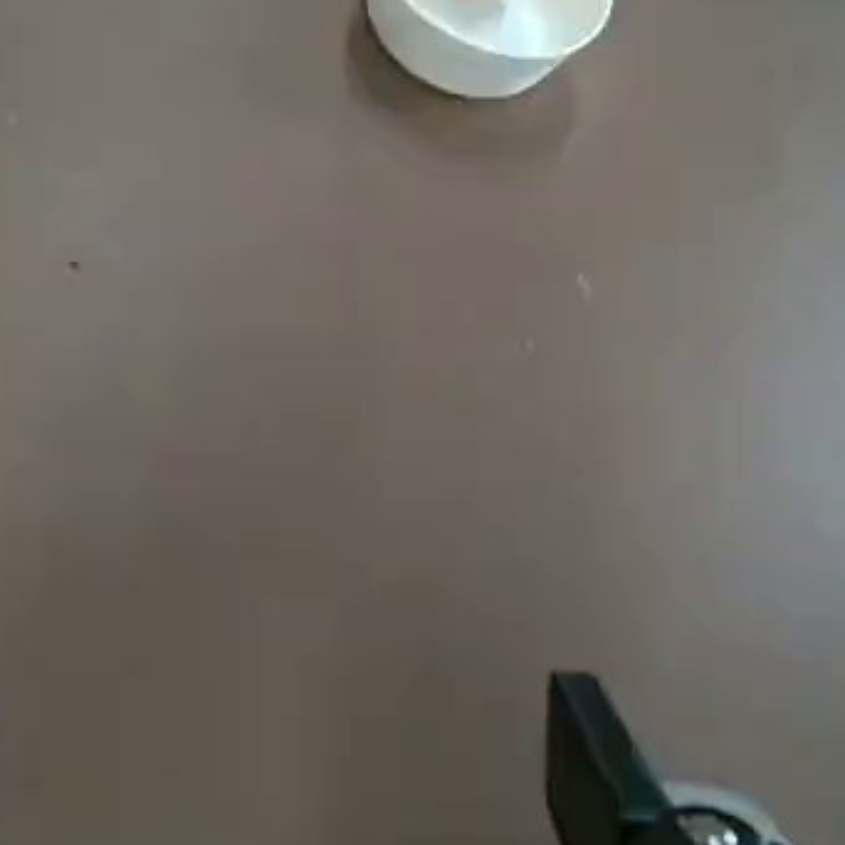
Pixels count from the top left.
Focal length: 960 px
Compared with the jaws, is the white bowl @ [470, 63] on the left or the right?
right
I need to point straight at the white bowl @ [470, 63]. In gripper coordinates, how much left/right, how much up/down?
right by 6.9 cm, then up by 15.4 cm
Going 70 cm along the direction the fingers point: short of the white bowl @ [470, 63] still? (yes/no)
no
